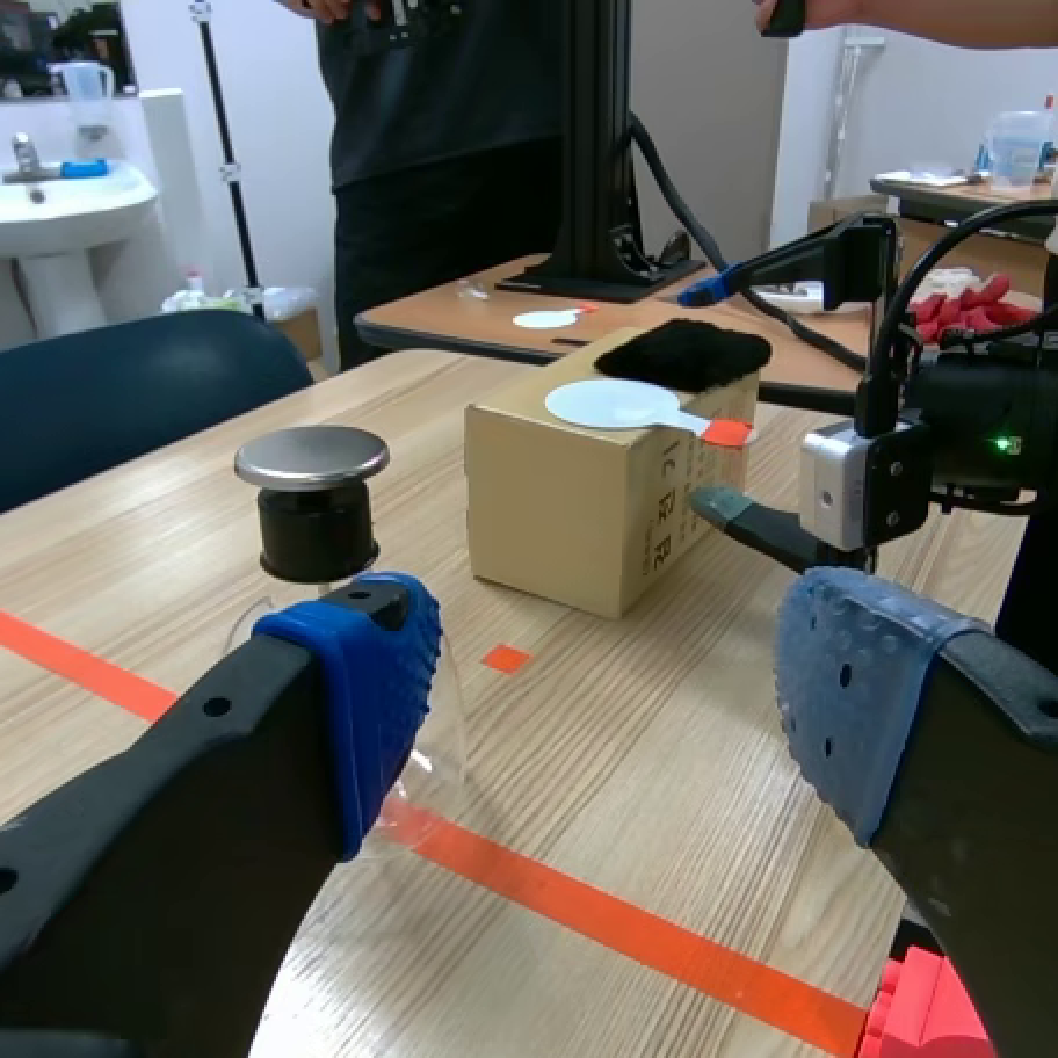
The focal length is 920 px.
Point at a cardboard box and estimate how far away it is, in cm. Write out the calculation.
Position in the image: (583, 516)
Endpoints: (499, 392), (664, 571)
Span in the image = sqrt((664 - 499)^2 + (571 - 392)^2) = 243 px
Real span: about 13.4 cm
Distance from the camera = focal length * real span / span in the image = 920 * 13.4 / 243 = 50.7 cm
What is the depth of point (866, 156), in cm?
297.8
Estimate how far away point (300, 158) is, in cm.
256.9
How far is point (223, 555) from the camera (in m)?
0.559
